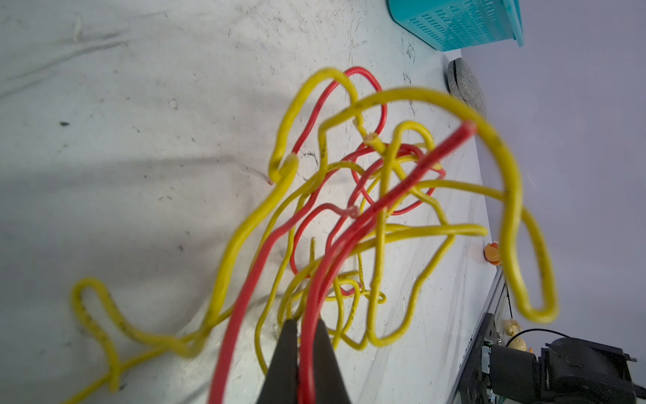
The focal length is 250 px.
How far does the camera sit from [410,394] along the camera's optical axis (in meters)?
0.24

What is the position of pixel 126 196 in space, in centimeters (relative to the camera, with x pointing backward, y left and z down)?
(-9.0, 7.4, -0.2)

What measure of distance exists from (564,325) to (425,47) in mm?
657

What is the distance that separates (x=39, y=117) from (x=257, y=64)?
0.10 meters

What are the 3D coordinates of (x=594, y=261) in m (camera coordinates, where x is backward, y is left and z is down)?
(-0.571, -0.558, 0.113)

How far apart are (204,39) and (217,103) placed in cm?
2.9

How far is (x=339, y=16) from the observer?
0.21 meters

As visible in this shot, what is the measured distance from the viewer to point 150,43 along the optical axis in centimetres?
9.9

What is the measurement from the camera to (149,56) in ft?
0.32

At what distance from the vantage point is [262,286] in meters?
0.13

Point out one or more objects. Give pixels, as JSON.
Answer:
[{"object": "red cable", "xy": [434, 160]}]

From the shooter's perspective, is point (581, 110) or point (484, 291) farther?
point (581, 110)

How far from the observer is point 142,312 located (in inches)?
3.62

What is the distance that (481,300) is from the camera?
1.561ft

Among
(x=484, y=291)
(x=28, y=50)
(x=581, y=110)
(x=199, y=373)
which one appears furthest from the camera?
(x=581, y=110)

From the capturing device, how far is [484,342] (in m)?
0.42

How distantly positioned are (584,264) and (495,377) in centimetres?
38.4

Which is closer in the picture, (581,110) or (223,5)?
(223,5)
